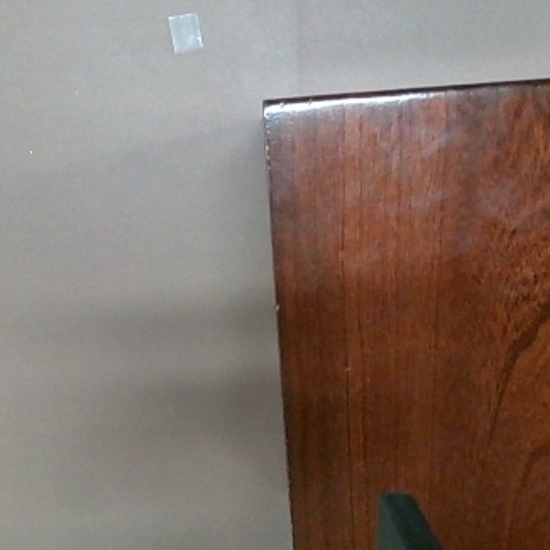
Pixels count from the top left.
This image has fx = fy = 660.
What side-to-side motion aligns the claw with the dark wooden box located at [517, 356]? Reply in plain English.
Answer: To line the gripper up with the dark wooden box located at [517, 356], it needs to move 17 centimeters to the right.
